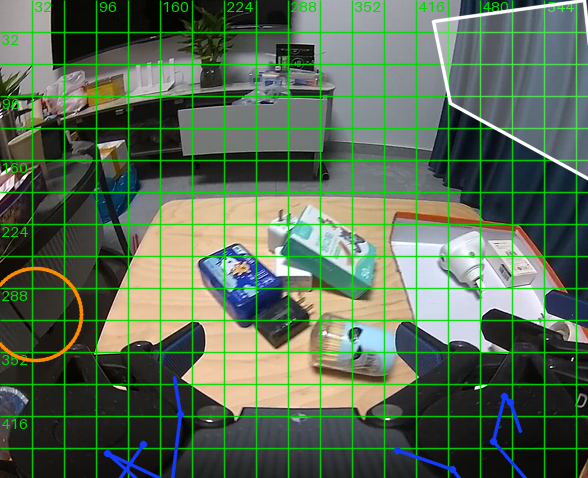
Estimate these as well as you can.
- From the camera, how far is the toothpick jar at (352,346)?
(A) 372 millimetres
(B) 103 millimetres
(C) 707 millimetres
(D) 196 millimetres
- (D) 196 millimetres
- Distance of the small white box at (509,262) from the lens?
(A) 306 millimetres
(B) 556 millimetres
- (A) 306 millimetres
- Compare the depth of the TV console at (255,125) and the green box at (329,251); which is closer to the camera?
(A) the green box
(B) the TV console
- (A) the green box
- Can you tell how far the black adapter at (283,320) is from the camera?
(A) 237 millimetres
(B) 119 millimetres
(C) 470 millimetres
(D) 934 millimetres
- (A) 237 millimetres
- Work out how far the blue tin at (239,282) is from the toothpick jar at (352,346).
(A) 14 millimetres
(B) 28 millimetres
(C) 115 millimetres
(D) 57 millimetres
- (C) 115 millimetres
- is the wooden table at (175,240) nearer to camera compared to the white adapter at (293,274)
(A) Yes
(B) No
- (B) No
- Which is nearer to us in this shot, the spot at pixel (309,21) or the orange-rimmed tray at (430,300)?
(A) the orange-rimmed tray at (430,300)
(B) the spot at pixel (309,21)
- (A) the orange-rimmed tray at (430,300)
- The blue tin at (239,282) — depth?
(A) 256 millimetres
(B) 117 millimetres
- (A) 256 millimetres
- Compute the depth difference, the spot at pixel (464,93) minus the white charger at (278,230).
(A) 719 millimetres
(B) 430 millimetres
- (A) 719 millimetres
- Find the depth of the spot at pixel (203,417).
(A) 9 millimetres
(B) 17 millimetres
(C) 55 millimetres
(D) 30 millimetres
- (C) 55 millimetres
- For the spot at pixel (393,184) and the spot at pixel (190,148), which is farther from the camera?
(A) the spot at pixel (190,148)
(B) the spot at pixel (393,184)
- (B) the spot at pixel (393,184)
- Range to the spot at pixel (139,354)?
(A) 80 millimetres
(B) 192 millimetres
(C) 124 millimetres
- (A) 80 millimetres
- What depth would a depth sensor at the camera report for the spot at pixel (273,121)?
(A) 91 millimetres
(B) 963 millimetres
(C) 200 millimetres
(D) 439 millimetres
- (B) 963 millimetres
